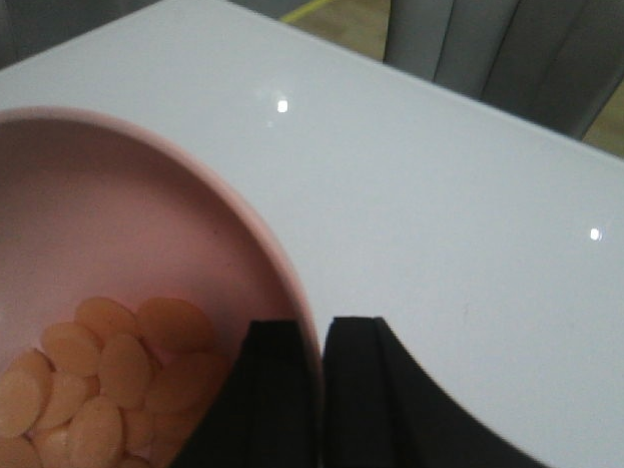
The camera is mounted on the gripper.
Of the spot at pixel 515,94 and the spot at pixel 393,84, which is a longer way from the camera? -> the spot at pixel 515,94
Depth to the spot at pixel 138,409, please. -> roughly 156 millimeters
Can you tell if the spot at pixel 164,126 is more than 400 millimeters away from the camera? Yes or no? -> yes
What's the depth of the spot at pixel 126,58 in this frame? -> roughly 660 millimeters
